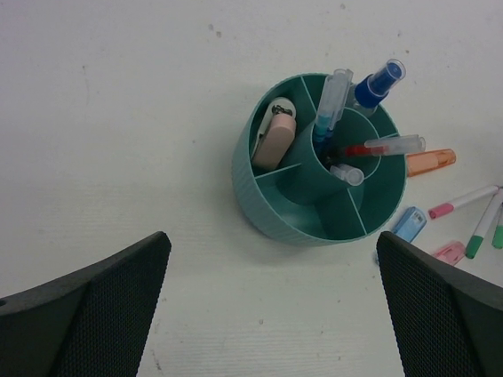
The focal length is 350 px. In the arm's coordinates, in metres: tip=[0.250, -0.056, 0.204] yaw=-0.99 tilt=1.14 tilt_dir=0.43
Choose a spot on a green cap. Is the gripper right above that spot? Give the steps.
Green cap: pixel (475, 242)
Where the gripper would land: (210, 274)
Offset right in the image ≈ 0.327 m
Offset up in the image ≈ 0.045 m
Image right, in the arm's axes = (cos(yaw), sin(yaw)) = (cos(-0.99), sin(-0.99)) = (0.549, -0.836)
Image up, in the arm's axes = (-sin(yaw), cos(yaw)) = (0.836, 0.549)
Move = offset right × image right + offset up × image up = 0.327 × (0.549, -0.836) + 0.045 × (0.836, 0.549) = (0.217, -0.249) m
New position = tip + move = (0.250, -0.056) + (0.217, -0.249) = (0.467, -0.305) m
Length of the move = √(0.217² + (-0.249)²) = 0.330 m
Lined up (within 0.02 m)? 0.330 ≥ 0.02, so no
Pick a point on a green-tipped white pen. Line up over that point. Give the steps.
Green-tipped white pen: pixel (499, 239)
Where the gripper would land: (210, 274)
Offset right in the image ≈ 0.369 m
Offset up in the image ≈ 0.050 m
Image right, in the arm's axes = (cos(yaw), sin(yaw)) = (cos(-0.99), sin(-0.99)) = (0.549, -0.836)
Image up, in the arm's axes = (-sin(yaw), cos(yaw)) = (0.836, 0.549)
Move = offset right × image right + offset up × image up = 0.369 × (0.549, -0.836) + 0.050 × (0.836, 0.549) = (0.244, -0.281) m
New position = tip + move = (0.250, -0.056) + (0.244, -0.281) = (0.494, -0.337) m
Length of the move = √(0.244² + (-0.281)²) = 0.372 m
Lined up to begin with (within 0.02 m)? 0.372 ≥ 0.02, so no
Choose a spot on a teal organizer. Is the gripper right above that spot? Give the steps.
Teal organizer: pixel (297, 204)
Where the gripper would land: (210, 274)
Offset right in the image ≈ 0.077 m
Offset up in the image ≈ 0.068 m
Image right, in the arm's axes = (cos(yaw), sin(yaw)) = (cos(-0.99), sin(-0.99)) = (0.549, -0.836)
Image up, in the arm's axes = (-sin(yaw), cos(yaw)) = (0.836, 0.549)
Move = offset right × image right + offset up × image up = 0.077 × (0.549, -0.836) + 0.068 × (0.836, 0.549) = (0.099, -0.027) m
New position = tip + move = (0.250, -0.056) + (0.099, -0.027) = (0.349, -0.083) m
Length of the move = √(0.099² + (-0.027)²) = 0.103 m
Lined up (within 0.02 m)? 0.103 ≥ 0.02, so no
